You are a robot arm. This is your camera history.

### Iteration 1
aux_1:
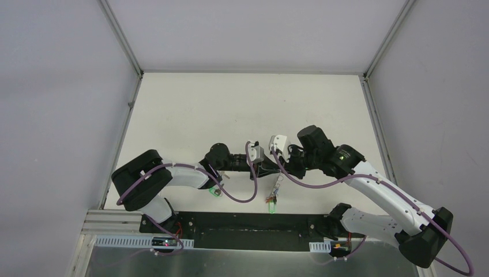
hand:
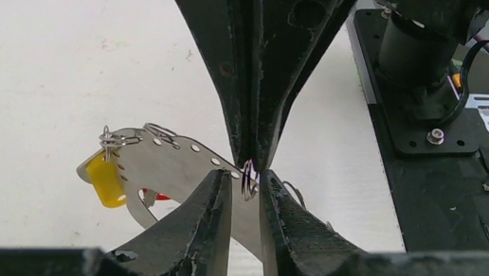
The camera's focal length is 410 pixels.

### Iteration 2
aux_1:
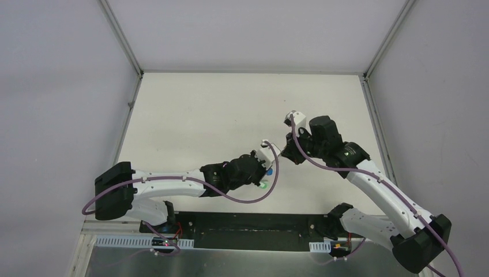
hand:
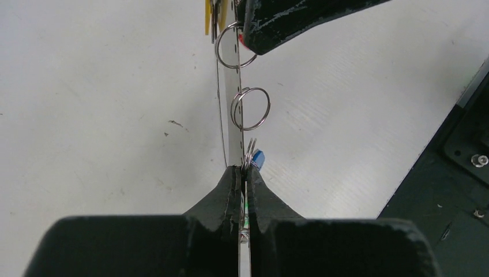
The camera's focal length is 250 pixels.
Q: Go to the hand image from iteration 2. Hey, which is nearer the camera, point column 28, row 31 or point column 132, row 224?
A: Of the two, point column 28, row 31 and point column 132, row 224, the one nearest the camera is point column 132, row 224.

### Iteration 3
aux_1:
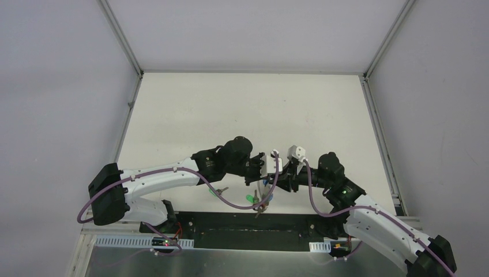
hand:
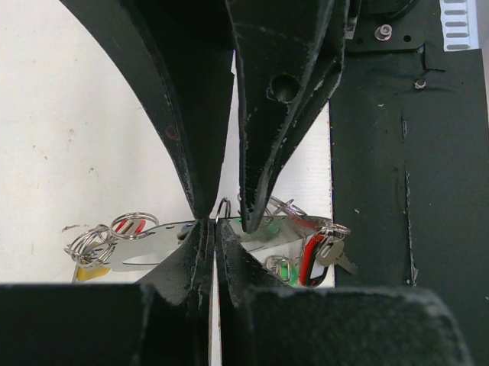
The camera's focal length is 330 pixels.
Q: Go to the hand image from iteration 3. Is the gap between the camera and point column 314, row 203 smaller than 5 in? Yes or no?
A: no
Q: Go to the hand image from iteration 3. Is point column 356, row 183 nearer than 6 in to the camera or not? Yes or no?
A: no
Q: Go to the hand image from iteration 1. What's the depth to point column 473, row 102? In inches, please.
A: Seen from the camera, point column 473, row 102 lies at a depth of 15 in.
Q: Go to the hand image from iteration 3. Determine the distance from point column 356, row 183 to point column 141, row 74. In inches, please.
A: In the real scene, point column 356, row 183 and point column 141, row 74 are separated by 9 in, point to point.
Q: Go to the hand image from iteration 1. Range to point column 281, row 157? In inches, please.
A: The estimated depth of point column 281, row 157 from the camera is 13 in.
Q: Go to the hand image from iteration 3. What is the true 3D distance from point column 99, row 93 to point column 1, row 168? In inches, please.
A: Straight-line distance, point column 99, row 93 to point column 1, row 168: 5 in.
